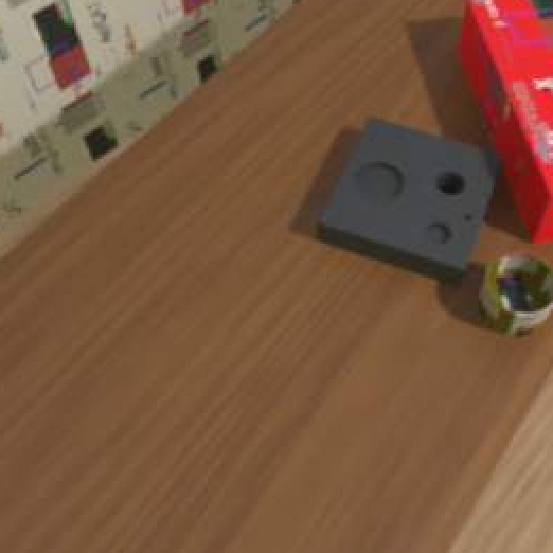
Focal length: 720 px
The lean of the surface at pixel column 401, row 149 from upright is 90 degrees.
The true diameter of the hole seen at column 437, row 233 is 1.4 cm.
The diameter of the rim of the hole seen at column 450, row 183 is 1.7 cm.
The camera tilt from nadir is 32 degrees.
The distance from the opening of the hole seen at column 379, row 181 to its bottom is 0.4 cm.
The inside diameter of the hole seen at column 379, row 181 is 2.8 cm.
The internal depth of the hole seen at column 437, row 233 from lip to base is 0.4 cm.
